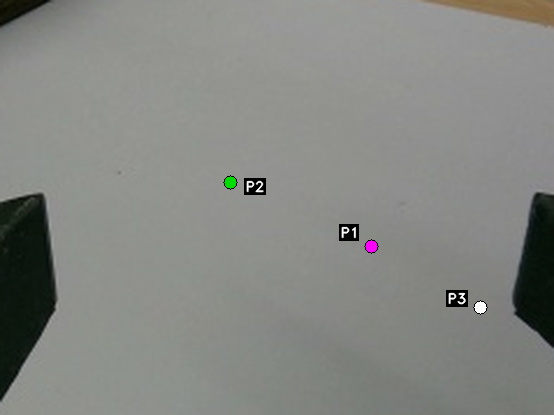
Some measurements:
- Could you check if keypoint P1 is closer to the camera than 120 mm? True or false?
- false
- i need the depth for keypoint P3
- 223 mm
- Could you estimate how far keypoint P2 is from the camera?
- 285 mm
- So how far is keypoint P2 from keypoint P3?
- 140 mm
